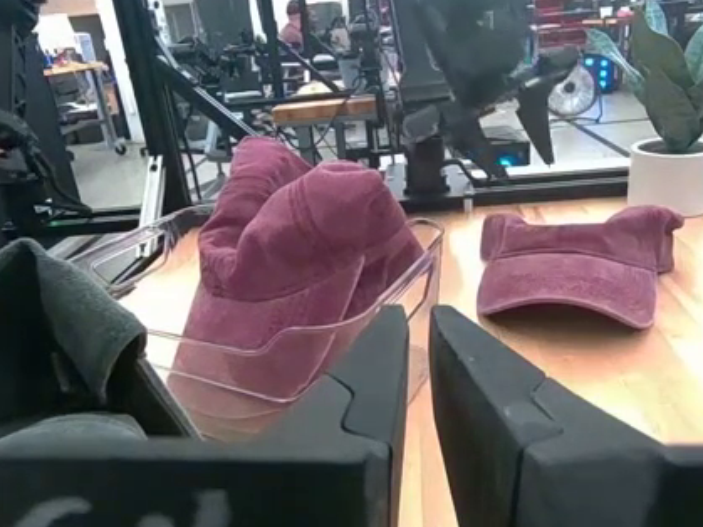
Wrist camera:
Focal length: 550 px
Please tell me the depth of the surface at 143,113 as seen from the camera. 75.6 cm
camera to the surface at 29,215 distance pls 90.1 cm
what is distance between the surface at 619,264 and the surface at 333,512 47.6 cm
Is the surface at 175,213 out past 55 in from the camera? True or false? false
